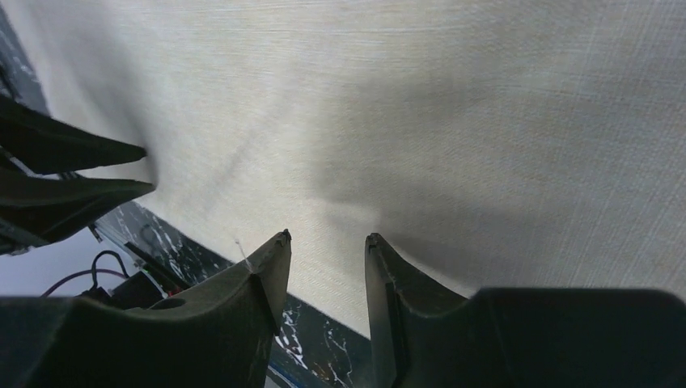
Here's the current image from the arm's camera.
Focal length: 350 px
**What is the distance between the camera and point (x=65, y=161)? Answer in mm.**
256 millimetres

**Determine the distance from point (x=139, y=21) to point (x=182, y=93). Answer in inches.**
1.6 inches

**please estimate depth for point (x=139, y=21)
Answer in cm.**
18.5 centimetres

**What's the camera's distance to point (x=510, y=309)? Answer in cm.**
3.2 centimetres

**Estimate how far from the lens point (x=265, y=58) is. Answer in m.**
0.143 metres

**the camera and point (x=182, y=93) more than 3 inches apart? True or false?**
true

